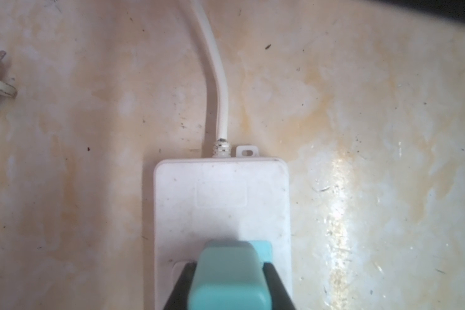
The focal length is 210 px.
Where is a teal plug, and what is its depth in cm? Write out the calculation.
Location: (229, 301)
Edges: (189, 292), (269, 292)
Size in pixels = 269 - 189 = 80 px
Real size ≈ 2.5 cm
Distance from the camera = focal length · real size / size in pixels = 210 · 2.5 / 80 = 6.6 cm
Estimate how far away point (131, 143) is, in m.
0.150
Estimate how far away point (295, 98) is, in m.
0.150
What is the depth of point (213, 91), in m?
0.151
